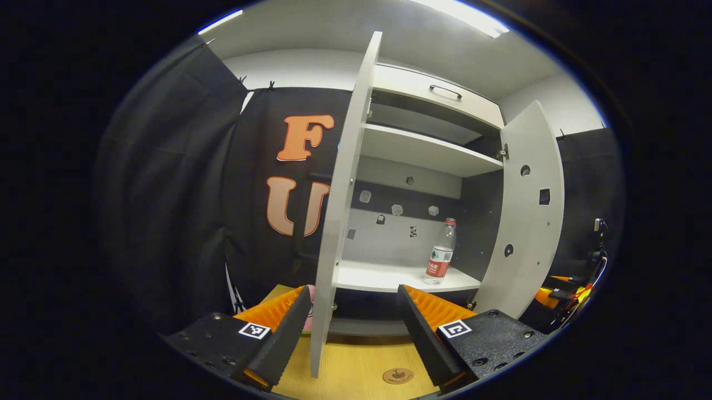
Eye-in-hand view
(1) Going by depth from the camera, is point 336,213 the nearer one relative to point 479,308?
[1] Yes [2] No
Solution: 1
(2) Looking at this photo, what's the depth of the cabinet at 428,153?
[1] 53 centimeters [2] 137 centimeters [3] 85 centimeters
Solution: 1
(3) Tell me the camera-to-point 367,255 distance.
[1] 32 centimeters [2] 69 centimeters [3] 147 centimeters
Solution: 2
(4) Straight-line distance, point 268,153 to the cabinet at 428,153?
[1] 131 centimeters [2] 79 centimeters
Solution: 2
